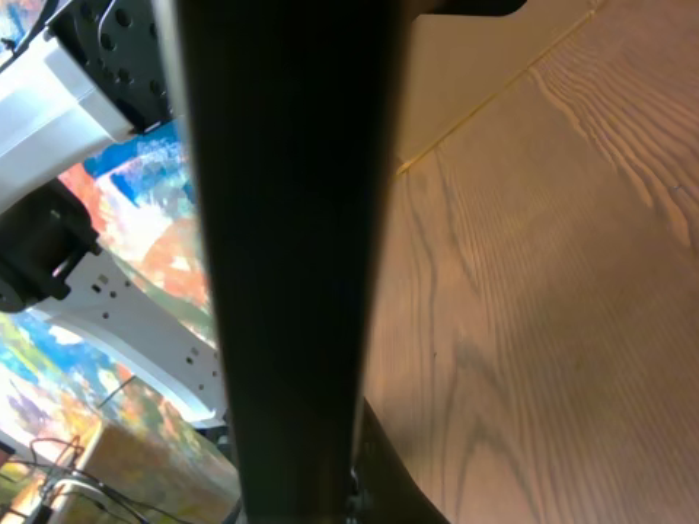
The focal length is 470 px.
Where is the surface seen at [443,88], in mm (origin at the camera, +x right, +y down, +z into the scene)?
(161, -302, 829)

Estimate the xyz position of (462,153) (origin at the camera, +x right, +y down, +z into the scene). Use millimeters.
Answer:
(182, -177, 785)

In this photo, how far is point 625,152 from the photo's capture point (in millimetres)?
512

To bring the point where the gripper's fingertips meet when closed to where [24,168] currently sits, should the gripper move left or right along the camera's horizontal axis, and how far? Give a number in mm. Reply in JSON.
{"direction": "left", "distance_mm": 184}

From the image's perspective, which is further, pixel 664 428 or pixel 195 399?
pixel 195 399

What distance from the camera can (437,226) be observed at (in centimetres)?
70.3

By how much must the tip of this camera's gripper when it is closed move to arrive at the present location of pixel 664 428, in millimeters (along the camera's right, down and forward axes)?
(214, 75, 230)

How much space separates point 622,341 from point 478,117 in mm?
538

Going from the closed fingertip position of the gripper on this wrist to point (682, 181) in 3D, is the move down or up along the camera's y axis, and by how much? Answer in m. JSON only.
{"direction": "up", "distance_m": 0.106}

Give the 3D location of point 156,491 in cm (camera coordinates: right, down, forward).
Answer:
(-71.8, 85.2, 169.8)

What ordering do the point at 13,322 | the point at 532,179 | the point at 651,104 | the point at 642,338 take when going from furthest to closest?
the point at 13,322 > the point at 532,179 > the point at 651,104 > the point at 642,338

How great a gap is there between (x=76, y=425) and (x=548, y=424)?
1.633 metres

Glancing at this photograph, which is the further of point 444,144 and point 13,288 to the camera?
point 444,144

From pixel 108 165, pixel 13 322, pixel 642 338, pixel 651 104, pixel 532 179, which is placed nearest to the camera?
pixel 642 338

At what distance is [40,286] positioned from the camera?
33.6 cm

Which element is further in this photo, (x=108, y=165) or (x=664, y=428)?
(x=108, y=165)

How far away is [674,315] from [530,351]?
0.380 ft

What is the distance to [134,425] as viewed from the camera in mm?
1509

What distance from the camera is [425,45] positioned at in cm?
79.2

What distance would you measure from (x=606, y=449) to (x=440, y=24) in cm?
67.2

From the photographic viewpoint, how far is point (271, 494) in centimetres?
5.7

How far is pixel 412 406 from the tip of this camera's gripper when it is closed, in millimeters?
439

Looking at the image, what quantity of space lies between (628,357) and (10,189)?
44.7 centimetres

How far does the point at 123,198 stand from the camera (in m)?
0.991

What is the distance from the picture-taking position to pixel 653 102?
0.526 metres

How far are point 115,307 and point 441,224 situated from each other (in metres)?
0.462

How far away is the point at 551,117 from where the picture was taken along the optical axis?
657 millimetres
